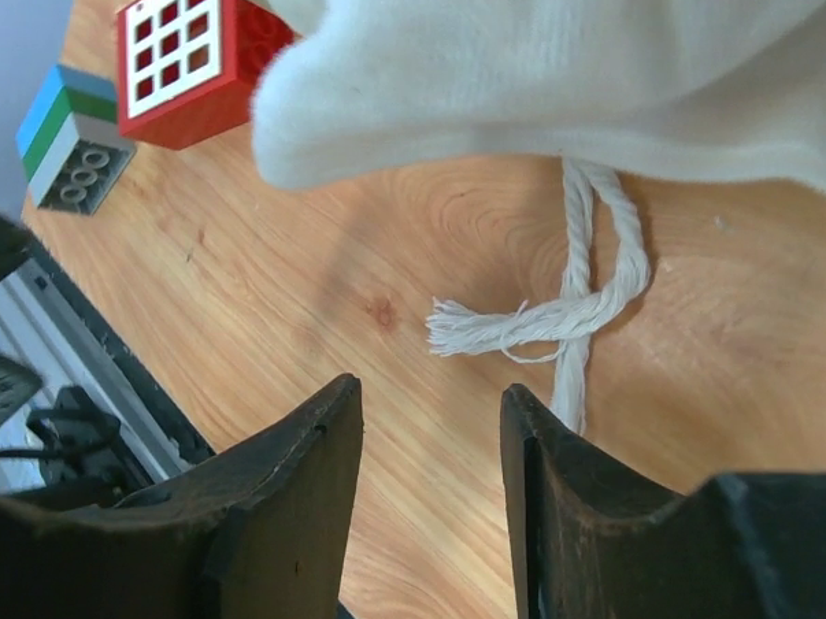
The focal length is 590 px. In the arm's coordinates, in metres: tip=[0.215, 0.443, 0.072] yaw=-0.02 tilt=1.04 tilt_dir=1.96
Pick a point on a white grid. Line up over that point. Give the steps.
White grid: at (149, 71)
Spot straight below the gripper: (534, 376)
Gap right in the image: about -0.180 m
Gap up in the image: about 0.138 m
Image right, in the arm's axes = (cos(yaw), sin(yaw)) = (cos(-0.02), sin(-0.02)) = (1.000, -0.020)
Image up, in the arm's axes = (-sin(yaw), cos(yaw)) = (0.020, 1.000)
Move = gap right * image right + gap up * image up = -0.180 * (1.000, -0.020) + 0.138 * (0.020, 1.000) = (-0.177, 0.142) m
Target = tip + move = (0.215, 0.443) + (-0.177, 0.142) = (0.038, 0.585) m
Distance to move = sqrt((-0.177)^2 + 0.142^2) = 0.227 m
Lined up to begin with (within 0.02 m)? 0.227 >= 0.02, so no
